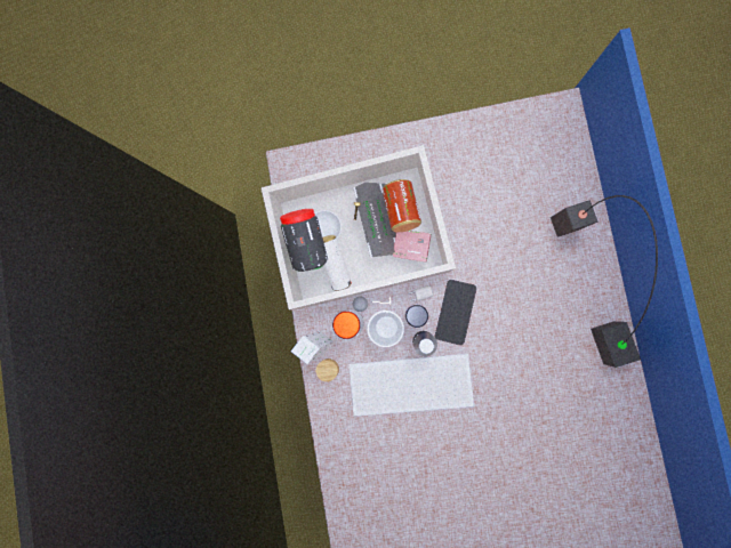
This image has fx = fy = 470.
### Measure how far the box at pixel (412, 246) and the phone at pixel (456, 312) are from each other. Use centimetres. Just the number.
20.3

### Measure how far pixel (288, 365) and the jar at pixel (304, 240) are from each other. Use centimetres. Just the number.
91.1

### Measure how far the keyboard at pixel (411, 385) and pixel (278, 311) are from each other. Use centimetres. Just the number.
82.5

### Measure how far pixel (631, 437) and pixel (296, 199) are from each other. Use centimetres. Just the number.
102.5

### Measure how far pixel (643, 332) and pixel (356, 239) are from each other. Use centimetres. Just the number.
72.7

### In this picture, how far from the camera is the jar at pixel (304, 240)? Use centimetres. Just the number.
103.6

